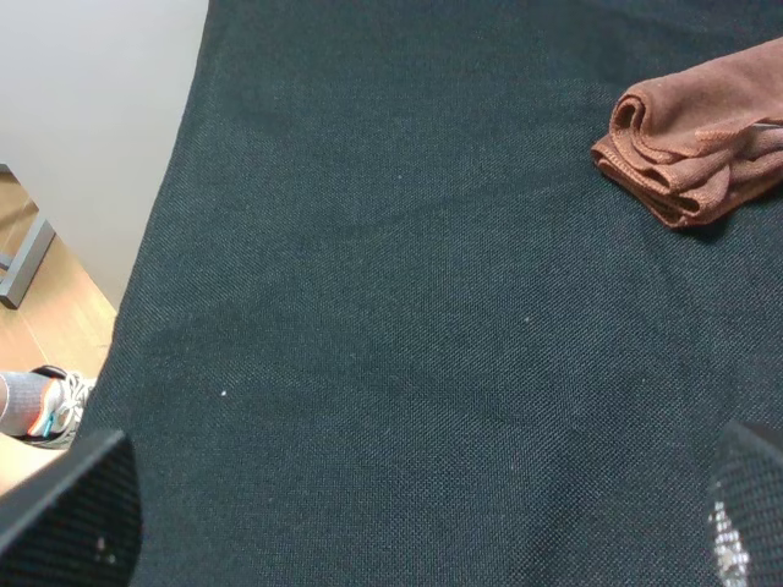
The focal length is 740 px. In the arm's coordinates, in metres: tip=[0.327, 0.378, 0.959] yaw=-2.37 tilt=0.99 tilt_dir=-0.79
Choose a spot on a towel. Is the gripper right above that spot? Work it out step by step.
Towel: at (693, 148)
Where the gripper would land: below the image
Error right in the image ≈ 0.158 m
Error up in the image ≈ 0.252 m
Image right, in the arm's axes = (cos(yaw), sin(yaw)) = (cos(-2.37), sin(-2.37)) = (-0.717, -0.697)
Image up, in the arm's axes = (-sin(yaw), cos(yaw)) = (0.697, -0.717)
Move = error right × image right + error up × image up = 0.158 × (-0.717, -0.697) + 0.252 × (0.697, -0.717) = (0.062, -0.291) m
Target = tip + move = (0.327, 0.378) + (0.062, -0.291) = (0.389, 0.087) m
Distance to move = √(0.062² + (-0.291)²) = 0.298 m
Lined up (within 0.02 m)? 0.298 ≥ 0.02, so no
